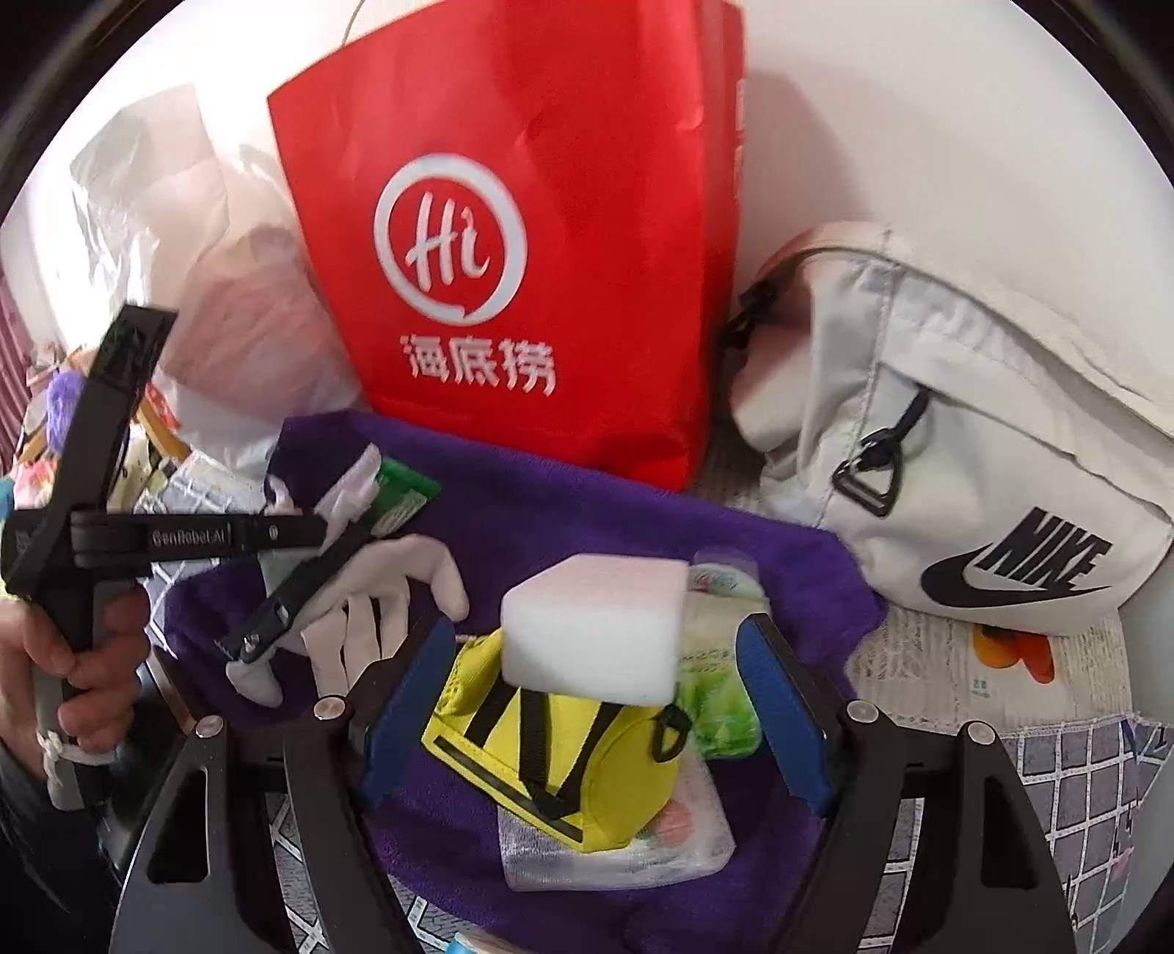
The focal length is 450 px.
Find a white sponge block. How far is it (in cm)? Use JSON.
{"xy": [595, 632], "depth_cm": 11.4}
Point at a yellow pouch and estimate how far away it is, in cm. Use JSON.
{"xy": [558, 756], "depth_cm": 14.8}
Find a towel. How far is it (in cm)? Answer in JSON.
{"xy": [588, 514], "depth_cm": 24.0}
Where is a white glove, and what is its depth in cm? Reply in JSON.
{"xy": [382, 610], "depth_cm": 19.7}
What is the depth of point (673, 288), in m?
0.160
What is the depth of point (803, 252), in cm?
16.2
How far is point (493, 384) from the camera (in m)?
0.225
